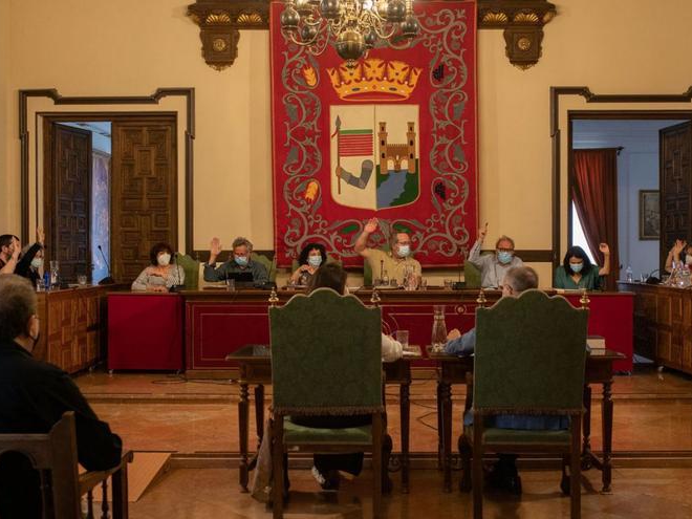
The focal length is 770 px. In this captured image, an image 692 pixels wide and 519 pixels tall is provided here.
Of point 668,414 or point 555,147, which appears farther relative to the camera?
point 555,147

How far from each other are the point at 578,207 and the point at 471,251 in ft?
16.0

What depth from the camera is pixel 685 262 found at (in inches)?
312

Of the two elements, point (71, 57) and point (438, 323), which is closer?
point (438, 323)

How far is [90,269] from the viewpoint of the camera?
9963 millimetres

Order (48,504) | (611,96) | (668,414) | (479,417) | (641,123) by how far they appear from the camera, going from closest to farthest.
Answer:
1. (48,504)
2. (479,417)
3. (668,414)
4. (611,96)
5. (641,123)

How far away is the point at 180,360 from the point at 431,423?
9.95 feet

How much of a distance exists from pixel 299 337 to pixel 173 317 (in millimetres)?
4332

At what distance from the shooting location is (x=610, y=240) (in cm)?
1244

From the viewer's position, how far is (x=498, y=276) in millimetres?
7970

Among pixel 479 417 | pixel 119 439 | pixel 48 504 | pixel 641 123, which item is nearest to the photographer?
pixel 48 504

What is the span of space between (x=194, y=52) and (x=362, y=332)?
6196 millimetres

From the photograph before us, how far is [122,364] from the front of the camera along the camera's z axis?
302 inches

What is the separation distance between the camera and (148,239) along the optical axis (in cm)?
903

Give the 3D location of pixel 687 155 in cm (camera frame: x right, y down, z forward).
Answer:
(406, -124, 894)

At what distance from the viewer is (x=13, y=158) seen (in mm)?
8960

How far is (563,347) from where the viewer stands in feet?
11.3

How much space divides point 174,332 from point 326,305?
175 inches

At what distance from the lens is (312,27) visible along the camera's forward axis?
18.8 ft

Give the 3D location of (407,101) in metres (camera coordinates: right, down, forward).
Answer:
(0.69, -1.78, 8.62)

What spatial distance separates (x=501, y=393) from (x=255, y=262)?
491 cm

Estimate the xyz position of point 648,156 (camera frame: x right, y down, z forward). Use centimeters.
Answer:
(500, -170, 1247)
